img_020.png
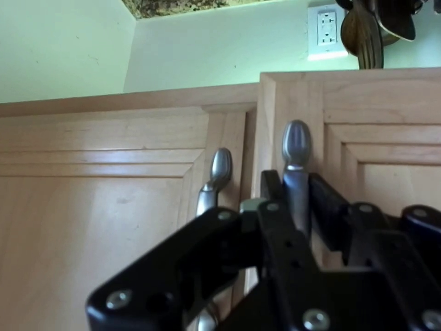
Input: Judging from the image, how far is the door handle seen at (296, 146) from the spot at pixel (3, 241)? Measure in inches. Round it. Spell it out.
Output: Ten inches
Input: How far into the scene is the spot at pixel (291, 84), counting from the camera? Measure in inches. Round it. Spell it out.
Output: Eight inches
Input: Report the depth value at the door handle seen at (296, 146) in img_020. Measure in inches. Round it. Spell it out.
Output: Seven inches
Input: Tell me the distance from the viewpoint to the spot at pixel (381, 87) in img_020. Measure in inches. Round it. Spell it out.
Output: Seven inches
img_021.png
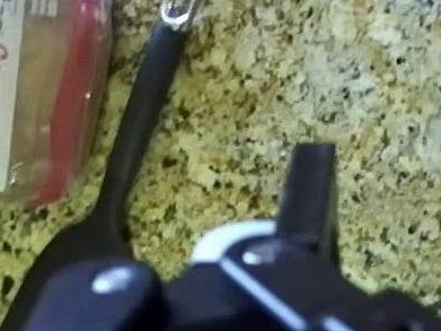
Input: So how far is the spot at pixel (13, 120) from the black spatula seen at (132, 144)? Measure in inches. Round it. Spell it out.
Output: Three inches
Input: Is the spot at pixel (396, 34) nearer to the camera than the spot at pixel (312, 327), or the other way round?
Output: The spot at pixel (312, 327)
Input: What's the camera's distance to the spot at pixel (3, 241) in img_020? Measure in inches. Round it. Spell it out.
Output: Eleven inches
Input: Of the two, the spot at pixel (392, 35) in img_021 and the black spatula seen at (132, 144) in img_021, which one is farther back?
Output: The black spatula seen at (132, 144) in img_021
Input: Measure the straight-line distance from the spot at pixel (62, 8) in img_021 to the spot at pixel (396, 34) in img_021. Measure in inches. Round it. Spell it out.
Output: Eight inches
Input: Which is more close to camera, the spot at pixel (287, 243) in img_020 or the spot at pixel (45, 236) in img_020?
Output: The spot at pixel (287, 243) in img_020
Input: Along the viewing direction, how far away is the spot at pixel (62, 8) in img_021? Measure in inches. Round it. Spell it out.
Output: Twenty-two inches
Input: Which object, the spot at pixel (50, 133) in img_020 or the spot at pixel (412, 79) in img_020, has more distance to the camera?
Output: The spot at pixel (50, 133) in img_020
